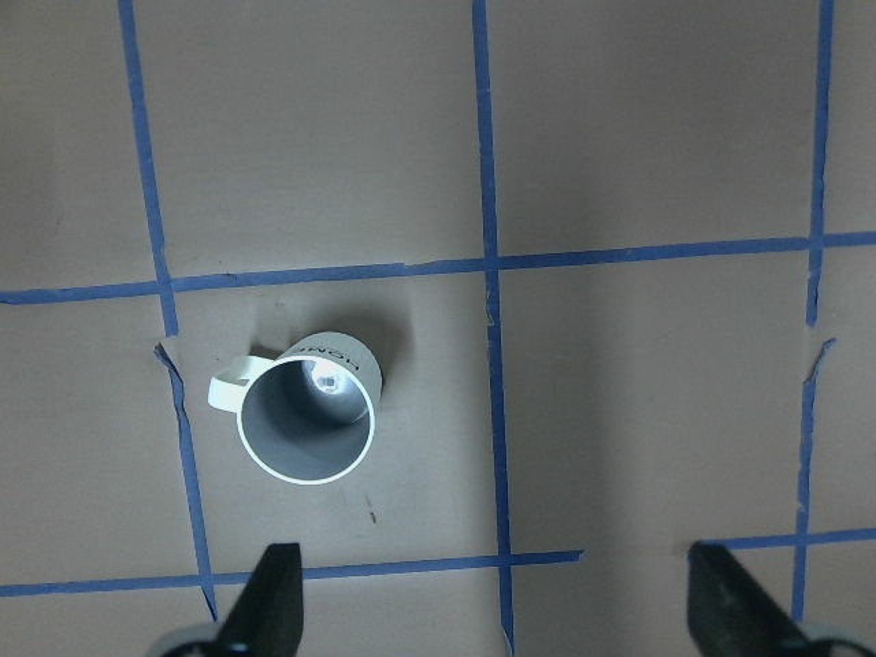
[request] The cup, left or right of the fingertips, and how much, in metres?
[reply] left 0.119
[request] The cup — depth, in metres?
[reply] 0.479
